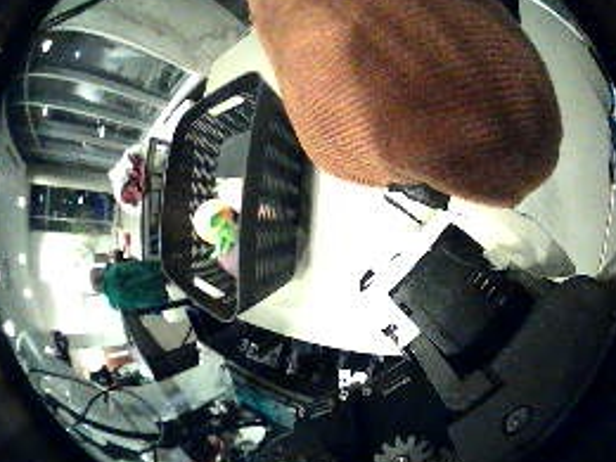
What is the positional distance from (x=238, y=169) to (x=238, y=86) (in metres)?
0.204

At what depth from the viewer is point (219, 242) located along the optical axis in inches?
11.85

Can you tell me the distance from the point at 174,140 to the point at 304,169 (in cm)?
32.2

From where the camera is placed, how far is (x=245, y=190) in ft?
0.631

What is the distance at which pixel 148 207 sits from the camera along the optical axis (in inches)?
39.90

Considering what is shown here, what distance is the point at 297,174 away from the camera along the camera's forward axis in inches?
11.88

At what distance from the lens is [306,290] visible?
1.046 feet

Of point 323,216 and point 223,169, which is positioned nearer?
point 323,216

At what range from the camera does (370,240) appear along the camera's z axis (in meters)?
0.261

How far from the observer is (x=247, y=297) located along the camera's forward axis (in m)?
0.220

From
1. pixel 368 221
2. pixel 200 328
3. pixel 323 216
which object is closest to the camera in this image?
pixel 368 221

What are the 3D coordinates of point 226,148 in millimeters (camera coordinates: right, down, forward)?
(-222, -218, 421)

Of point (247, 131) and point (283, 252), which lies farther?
point (247, 131)

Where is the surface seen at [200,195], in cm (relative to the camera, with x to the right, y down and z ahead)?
(-28.0, -8.6, 41.3)

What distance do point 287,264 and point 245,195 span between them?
153 mm

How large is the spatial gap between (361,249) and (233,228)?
226 millimetres

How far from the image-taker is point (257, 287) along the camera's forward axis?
0.238m

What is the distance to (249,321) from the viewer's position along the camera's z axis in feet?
1.299

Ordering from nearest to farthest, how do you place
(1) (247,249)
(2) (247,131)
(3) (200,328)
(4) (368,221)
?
(1) (247,249) → (4) (368,221) → (2) (247,131) → (3) (200,328)

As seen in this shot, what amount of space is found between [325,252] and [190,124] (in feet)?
1.398

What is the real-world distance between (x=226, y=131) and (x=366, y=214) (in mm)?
389

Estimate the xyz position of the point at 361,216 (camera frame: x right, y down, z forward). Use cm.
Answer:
(8.2, -2.1, 26.7)

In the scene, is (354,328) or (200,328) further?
(200,328)
